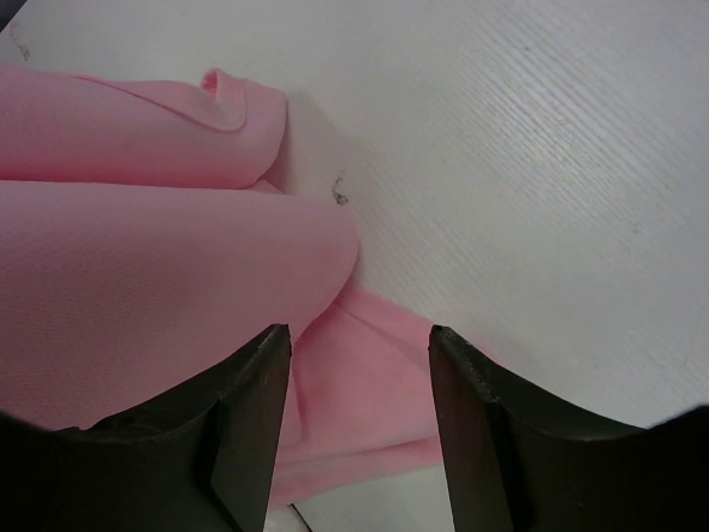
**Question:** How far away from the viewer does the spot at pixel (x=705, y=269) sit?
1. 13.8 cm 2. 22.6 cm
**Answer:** 2

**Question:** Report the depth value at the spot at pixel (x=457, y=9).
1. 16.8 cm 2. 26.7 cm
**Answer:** 2

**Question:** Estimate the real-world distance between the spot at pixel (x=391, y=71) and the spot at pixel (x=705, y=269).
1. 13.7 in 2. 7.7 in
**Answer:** 2

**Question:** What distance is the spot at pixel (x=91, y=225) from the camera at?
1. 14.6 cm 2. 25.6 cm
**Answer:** 1

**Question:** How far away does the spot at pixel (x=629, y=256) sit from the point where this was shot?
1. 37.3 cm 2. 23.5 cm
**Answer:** 2

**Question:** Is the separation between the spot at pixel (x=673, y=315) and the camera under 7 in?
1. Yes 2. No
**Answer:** 2

